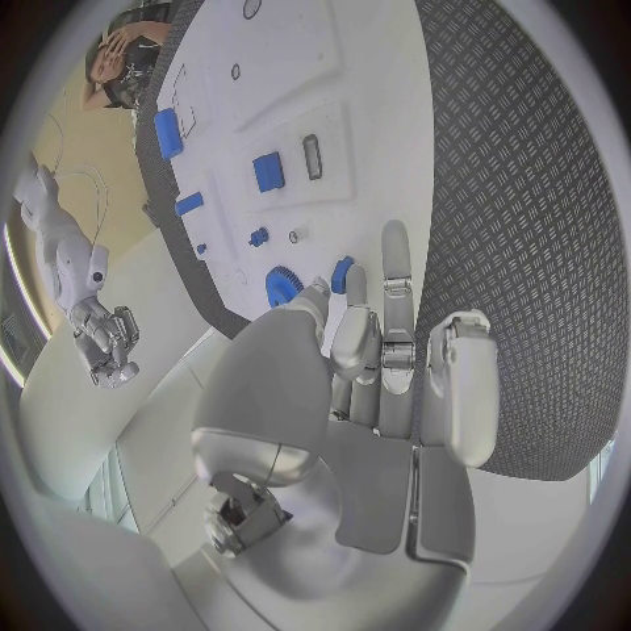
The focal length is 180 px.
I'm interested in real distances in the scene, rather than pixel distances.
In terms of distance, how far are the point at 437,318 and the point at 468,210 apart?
2.82 inches

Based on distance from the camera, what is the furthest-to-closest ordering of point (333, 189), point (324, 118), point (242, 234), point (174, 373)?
point (174, 373) → point (242, 234) → point (333, 189) → point (324, 118)

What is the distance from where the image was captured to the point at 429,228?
0.305ft

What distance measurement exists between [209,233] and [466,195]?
0.29m

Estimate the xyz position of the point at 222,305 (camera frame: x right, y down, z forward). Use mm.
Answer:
(-228, -24, 394)

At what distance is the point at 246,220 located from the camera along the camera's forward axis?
0.18 meters

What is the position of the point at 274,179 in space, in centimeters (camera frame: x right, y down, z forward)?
(-3.3, -8.3, 11.6)

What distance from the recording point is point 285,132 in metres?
0.10

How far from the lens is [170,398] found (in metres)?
1.01

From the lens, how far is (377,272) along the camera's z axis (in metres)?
0.13

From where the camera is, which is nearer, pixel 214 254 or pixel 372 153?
pixel 372 153

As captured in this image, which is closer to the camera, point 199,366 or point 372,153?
point 372,153

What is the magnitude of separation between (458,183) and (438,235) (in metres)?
0.03

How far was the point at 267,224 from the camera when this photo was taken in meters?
0.17

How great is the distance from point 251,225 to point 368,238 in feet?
0.43

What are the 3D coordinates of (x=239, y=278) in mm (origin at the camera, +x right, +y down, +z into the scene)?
(-123, -51, 264)

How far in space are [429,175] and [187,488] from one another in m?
1.24

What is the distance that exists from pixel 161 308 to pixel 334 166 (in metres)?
1.54

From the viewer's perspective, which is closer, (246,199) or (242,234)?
(246,199)

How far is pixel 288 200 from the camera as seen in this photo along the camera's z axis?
0.14m

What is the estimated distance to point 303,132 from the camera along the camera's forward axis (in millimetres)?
95

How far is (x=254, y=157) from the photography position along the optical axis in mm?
126

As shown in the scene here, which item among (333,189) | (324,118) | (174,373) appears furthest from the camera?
(174,373)
